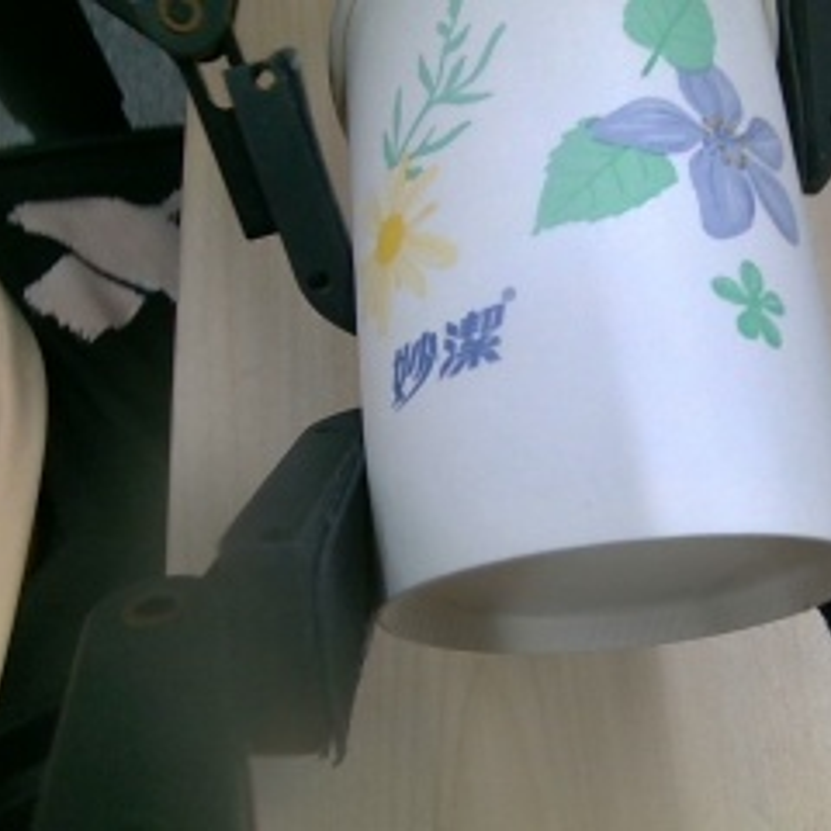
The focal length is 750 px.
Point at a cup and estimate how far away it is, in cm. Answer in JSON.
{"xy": [607, 327], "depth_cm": 6.1}
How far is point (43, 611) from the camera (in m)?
0.25
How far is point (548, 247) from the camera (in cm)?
6.3
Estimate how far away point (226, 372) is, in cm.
18.1
